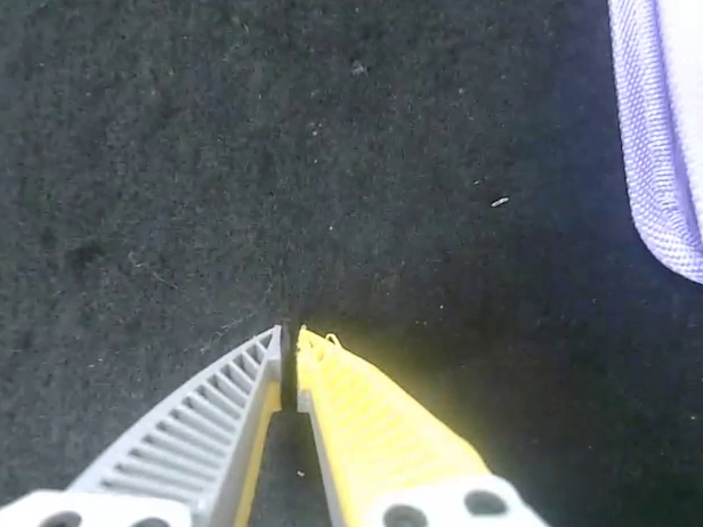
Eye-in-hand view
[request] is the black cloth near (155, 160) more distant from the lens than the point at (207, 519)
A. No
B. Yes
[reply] B.
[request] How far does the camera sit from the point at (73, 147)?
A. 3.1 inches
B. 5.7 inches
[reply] B.
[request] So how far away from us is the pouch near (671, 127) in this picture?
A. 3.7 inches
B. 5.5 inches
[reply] B.
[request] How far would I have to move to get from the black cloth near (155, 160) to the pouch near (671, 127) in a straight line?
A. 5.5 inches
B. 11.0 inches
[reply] A.
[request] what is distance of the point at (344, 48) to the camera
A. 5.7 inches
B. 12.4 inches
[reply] A.
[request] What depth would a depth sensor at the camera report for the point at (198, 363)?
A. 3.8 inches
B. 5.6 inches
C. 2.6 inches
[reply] B.
